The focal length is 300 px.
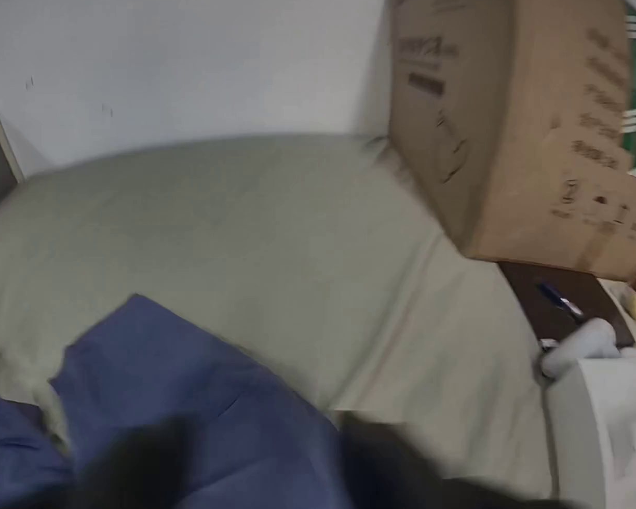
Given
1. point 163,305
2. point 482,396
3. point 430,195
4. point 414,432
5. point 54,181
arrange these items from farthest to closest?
point 54,181 > point 430,195 > point 163,305 > point 482,396 > point 414,432

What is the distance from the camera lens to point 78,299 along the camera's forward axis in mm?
314

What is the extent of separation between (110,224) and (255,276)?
348 millimetres

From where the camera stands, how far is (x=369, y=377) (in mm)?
262

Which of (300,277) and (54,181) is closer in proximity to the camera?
(300,277)

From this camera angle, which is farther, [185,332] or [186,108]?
[186,108]

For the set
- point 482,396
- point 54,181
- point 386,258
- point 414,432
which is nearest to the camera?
point 414,432

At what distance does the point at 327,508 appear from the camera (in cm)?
14.9

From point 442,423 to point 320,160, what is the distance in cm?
61.9

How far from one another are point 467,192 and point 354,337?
30.4cm

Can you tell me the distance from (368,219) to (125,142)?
93.2 centimetres

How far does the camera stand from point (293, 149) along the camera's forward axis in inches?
30.32

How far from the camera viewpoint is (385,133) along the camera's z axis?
90.8cm

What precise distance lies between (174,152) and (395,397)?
88.3cm

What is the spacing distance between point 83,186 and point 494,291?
0.994 metres

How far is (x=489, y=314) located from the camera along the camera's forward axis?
33.8 centimetres

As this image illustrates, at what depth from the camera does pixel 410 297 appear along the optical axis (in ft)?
1.155

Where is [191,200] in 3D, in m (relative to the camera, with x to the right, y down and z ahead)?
(-0.244, -0.112, 0.539)

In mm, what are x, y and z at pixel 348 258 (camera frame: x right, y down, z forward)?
(42, 5, 406)

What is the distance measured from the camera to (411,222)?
49.5cm

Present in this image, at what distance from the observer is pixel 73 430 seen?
17.5 cm

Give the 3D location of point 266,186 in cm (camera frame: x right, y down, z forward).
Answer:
(-10.0, -13.9, 58.4)
